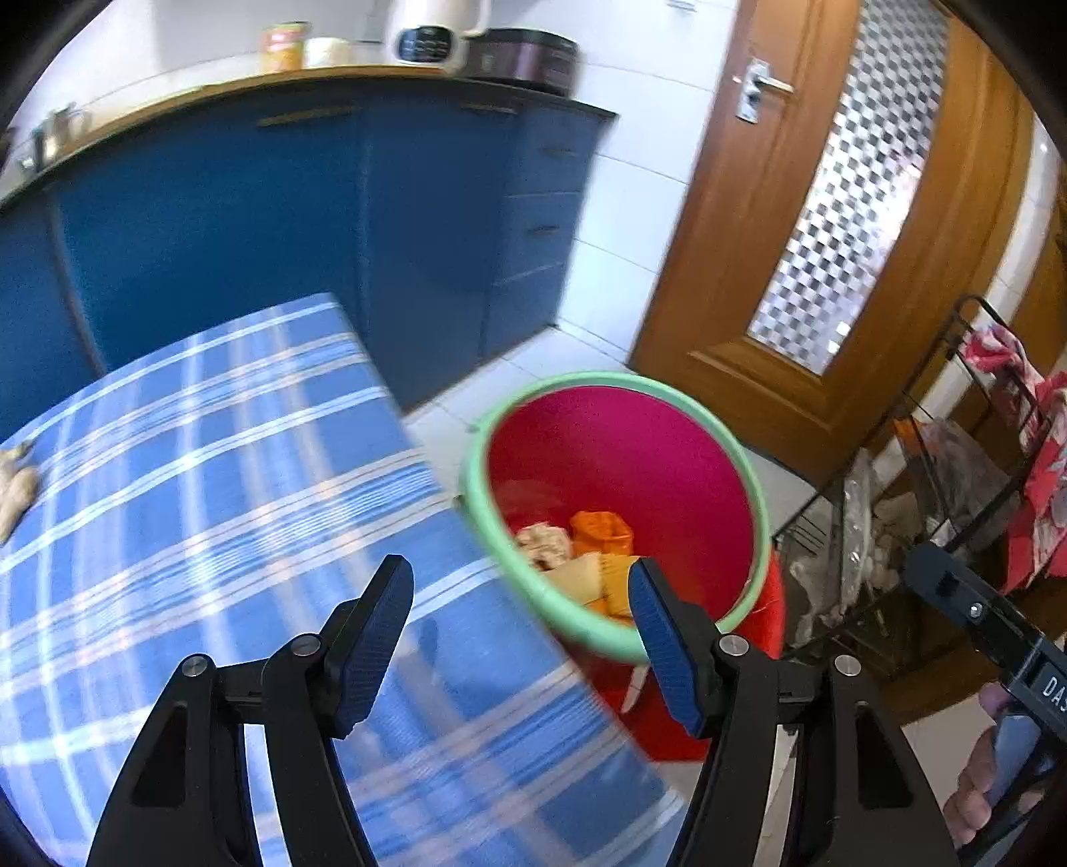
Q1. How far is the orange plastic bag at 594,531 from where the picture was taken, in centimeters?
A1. About 45.2 cm

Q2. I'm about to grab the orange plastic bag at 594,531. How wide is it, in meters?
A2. About 0.069 m

